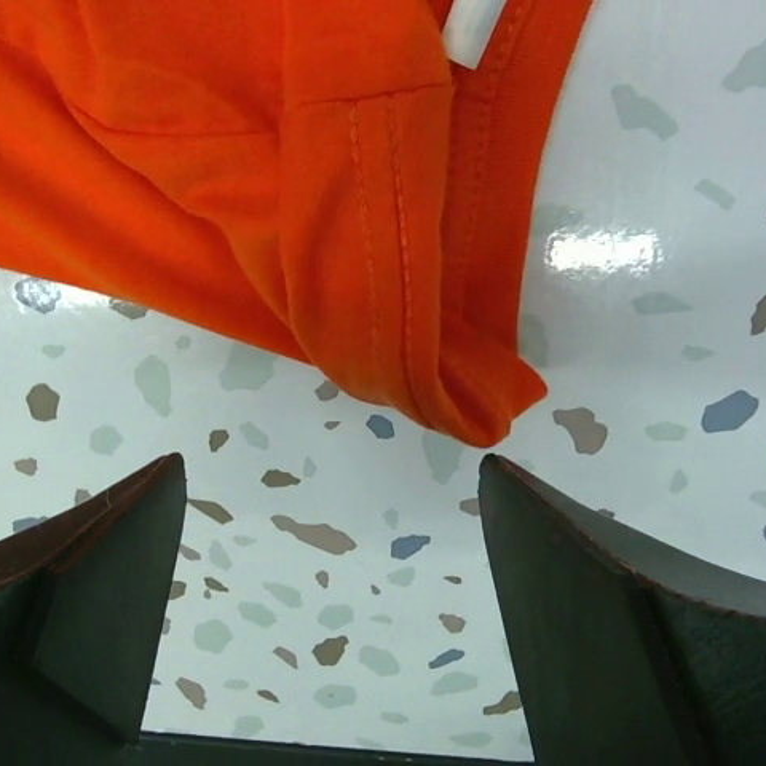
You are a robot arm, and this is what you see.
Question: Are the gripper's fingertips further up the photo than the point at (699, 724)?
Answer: Yes.

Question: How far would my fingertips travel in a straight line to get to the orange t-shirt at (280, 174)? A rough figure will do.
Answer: Distance is 7 cm.

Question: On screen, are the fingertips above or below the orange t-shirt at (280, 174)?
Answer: In the picture, the fingertips are below the orange t-shirt at (280, 174).

